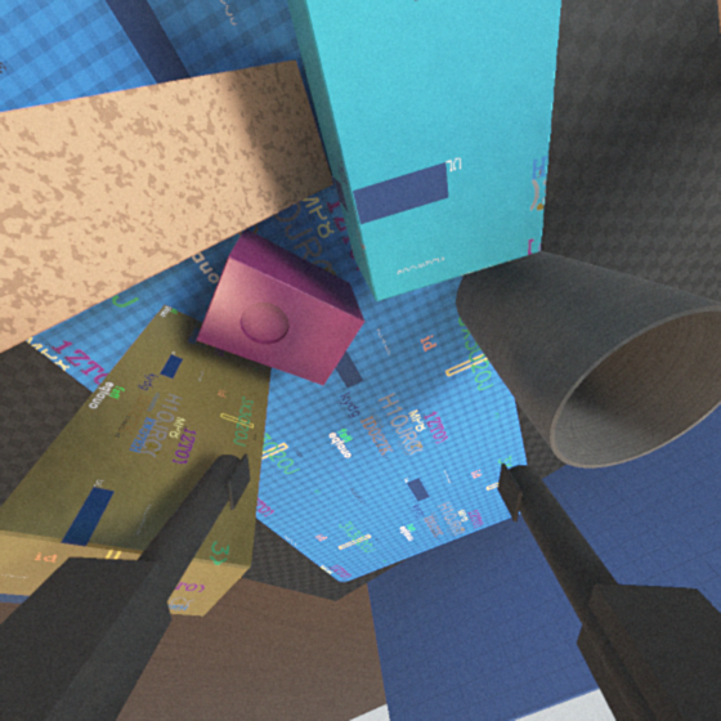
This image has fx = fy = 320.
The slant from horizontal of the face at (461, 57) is 0°.
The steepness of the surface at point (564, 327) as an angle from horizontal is 86°.
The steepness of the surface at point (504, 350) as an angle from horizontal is 85°.
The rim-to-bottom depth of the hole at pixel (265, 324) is 4 millimetres.
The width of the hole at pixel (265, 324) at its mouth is 25 millimetres.
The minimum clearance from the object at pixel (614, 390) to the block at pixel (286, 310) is 77 millimetres.
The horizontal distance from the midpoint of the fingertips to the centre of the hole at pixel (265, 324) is 52 millimetres.
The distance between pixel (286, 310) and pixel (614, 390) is 199 millimetres.
